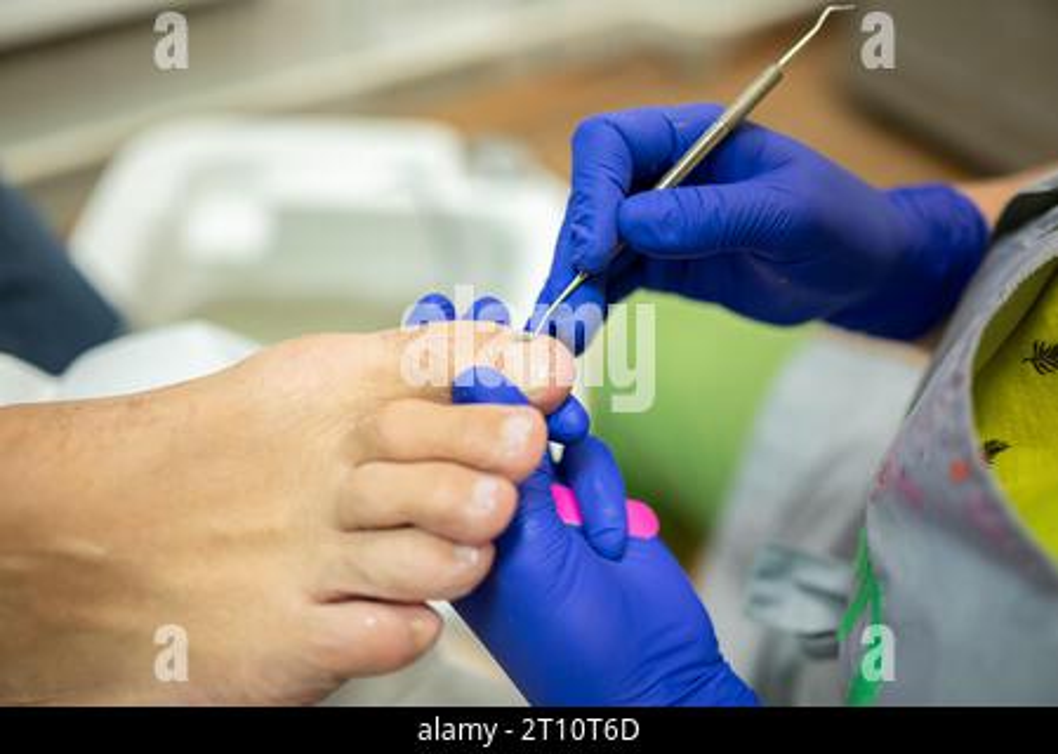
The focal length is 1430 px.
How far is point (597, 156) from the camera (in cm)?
54.3
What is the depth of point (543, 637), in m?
0.483
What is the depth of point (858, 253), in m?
0.585
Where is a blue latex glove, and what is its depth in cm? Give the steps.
Location: (759, 229)
Opposite edges: (571, 196), (976, 267)
Apparent size = √((976 − 571)² + (267 − 196)²) = 411 px
Real size ≈ 16.5 cm
Distance = focal length × real size ÷ apparent size = 1430 × 16.5 ÷ 411 = 57.4 cm
